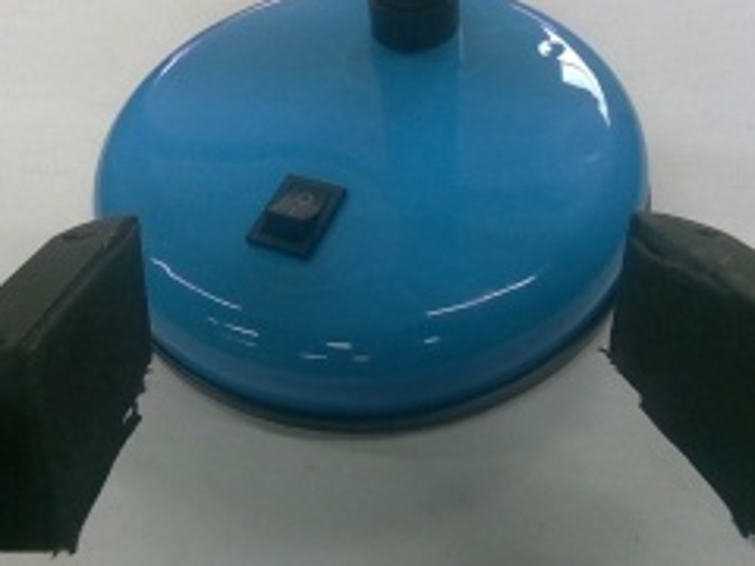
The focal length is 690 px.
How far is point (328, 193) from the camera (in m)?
0.157
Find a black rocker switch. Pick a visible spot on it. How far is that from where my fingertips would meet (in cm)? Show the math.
Where the fingertips would meet: pixel (386, 303), depth ~ 11.2 cm
Black rocker switch: pixel (297, 212), depth ~ 15.4 cm
Forward = object depth - fingertip depth = 15.4 - 11.2 = 4.2 cm
Right of the fingertips ~ -1.7 cm
Down from the fingertips ~ -1.8 cm
Distance = sqrt(forward**2 + right**2 + down**2) = sqrt(4.2**2 + (-1.7)**2 + (-1.8)**2) = 4.9 cm
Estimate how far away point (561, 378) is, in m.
0.152
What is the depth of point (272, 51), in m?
0.193
